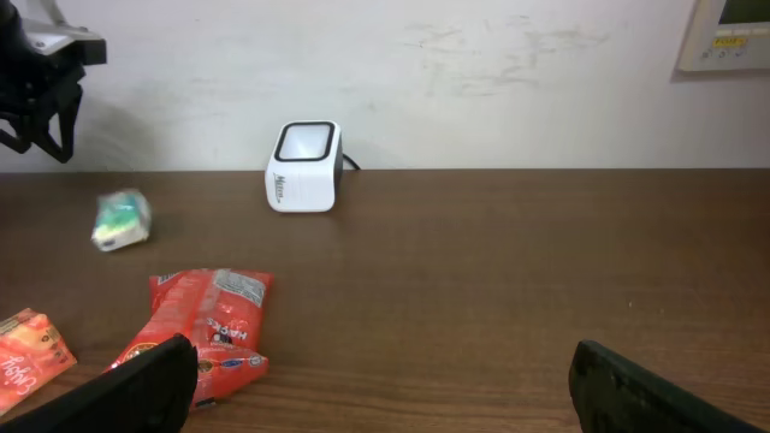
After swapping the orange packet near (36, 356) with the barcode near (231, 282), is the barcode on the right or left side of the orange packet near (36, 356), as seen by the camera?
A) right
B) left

B) left

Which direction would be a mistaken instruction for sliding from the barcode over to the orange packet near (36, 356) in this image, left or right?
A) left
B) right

B) right

